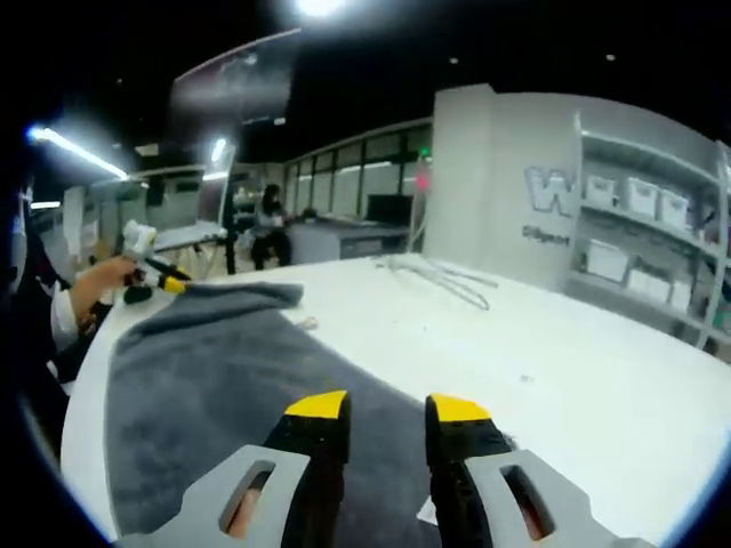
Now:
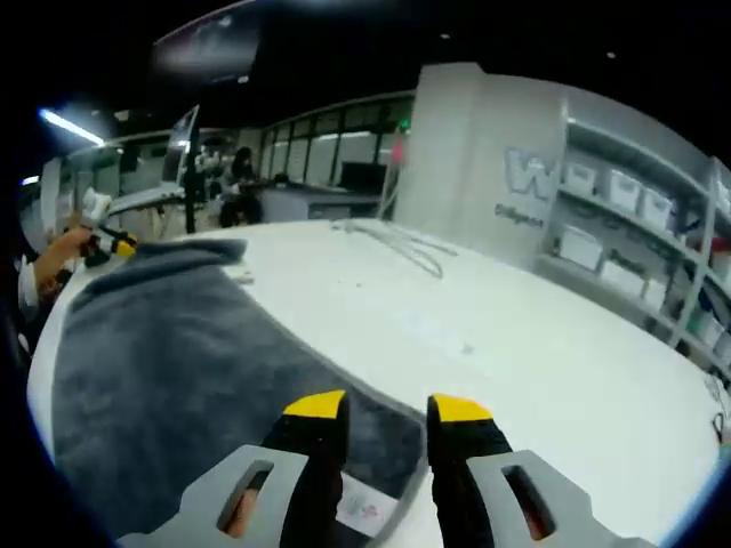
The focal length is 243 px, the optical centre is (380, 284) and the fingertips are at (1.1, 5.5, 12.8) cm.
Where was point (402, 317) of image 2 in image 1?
[463, 353]
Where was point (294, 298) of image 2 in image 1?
[362, 342]
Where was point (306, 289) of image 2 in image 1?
[371, 332]
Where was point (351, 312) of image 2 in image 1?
[418, 352]
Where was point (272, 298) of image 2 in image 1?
[342, 344]
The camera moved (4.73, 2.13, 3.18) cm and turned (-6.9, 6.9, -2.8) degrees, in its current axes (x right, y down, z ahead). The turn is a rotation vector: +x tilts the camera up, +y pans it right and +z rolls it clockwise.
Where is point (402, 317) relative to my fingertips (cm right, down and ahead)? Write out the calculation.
Same point in image 1: (463, 353)
Lens distortion: too large to triangulate
Depth by eye ≈ 33.1 cm
Right of the camera = (x − centre x) × depth ÷ focal length = (402 − 380) × 33.1 ÷ 243 = 3.0 cm
Down from the camera = (y − centre y) × depth ÷ focal length = (317 − 284) × 33.1 ÷ 243 = 4.5 cm
From the fingertips = (right, down, depth) − fingertips = (3.0, 4.5, 33.1) − (1.1, 5.5, 12.8) = (1.9, -1.0, 20.3) cm
Is that point where the fingertips would close? no
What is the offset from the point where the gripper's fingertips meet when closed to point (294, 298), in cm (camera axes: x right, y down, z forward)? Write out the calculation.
Same point in image 1: (362, 342)
Lens distortion: too large to triangulate
Depth by eye ≈ 32.7 cm
Right of the camera ≈ -12.3 cm
Down from the camera ≈ 2.0 cm
From the fingertips = (right, down, depth) − fingertips = (-12.3, 2.0, 32.7) − (1.1, 5.5, 12.8) = (-13.4, -3.5, 19.9) cm
Is that point where the fingertips would close? no
